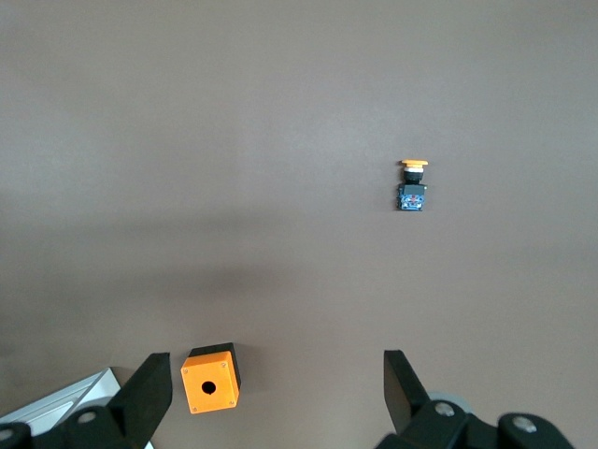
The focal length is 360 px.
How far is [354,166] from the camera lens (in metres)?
0.573

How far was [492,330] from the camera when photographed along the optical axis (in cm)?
61.7

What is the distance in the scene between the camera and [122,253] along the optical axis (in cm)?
58.3

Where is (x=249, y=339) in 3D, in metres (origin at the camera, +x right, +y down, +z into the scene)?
(-0.086, 0.190, 0.608)

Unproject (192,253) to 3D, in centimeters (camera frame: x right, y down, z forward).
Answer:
(-17.5, 4.4, 58.6)

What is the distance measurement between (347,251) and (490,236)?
9.38 inches

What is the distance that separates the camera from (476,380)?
0.630 metres

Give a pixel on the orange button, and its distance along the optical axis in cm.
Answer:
[412,184], 55.1 cm

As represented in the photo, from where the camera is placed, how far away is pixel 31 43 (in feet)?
1.756

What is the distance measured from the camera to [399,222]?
0.587 m

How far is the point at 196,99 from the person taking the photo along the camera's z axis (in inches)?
21.75

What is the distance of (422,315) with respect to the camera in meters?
0.610

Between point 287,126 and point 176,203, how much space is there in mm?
213

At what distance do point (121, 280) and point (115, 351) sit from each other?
125mm

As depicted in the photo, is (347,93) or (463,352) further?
(463,352)

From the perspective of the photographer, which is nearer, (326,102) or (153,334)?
(326,102)

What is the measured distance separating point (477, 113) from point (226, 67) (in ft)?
1.304

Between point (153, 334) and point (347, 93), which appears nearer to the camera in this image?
point (347, 93)
